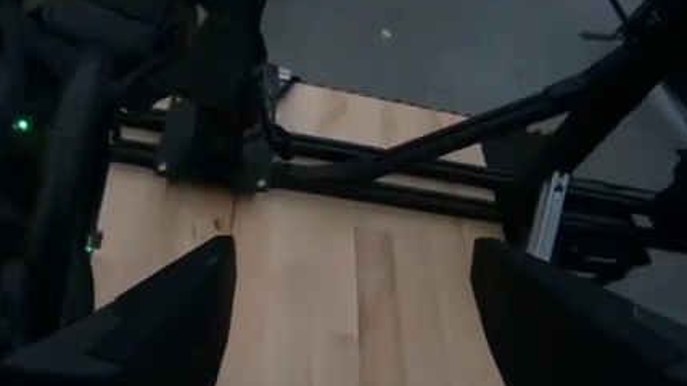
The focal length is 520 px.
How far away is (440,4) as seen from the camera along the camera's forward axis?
2.60 meters

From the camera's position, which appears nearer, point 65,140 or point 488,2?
point 65,140

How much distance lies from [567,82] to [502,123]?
7.3cm

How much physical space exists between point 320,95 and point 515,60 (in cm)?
198.8

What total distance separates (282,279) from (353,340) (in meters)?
0.09

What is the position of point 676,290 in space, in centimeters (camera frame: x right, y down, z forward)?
(121.2, 35.4, 198.0)

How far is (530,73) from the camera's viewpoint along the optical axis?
242.3 cm

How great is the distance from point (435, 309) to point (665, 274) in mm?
1833

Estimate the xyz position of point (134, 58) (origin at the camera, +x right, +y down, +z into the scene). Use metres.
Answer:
(-0.105, -0.067, 0.252)

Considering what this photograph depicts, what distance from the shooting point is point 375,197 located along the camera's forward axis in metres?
0.63

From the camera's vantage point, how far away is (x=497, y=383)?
53.4 cm

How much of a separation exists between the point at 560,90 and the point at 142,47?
42.5cm

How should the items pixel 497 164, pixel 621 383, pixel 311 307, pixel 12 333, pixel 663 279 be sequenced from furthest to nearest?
pixel 663 279 > pixel 497 164 > pixel 311 307 > pixel 12 333 > pixel 621 383

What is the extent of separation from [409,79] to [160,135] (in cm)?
167.2

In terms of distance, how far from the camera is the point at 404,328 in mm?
537

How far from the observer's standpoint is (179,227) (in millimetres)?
529

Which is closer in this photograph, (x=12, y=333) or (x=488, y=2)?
(x=12, y=333)

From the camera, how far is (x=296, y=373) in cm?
47.5

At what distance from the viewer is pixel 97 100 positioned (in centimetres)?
21.5

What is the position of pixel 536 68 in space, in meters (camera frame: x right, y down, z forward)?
(0.899, -0.585, 2.471)

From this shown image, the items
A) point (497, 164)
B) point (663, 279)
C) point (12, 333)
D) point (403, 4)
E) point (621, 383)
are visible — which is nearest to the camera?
point (621, 383)

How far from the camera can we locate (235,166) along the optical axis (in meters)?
0.57

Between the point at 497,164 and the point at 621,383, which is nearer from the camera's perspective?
the point at 621,383
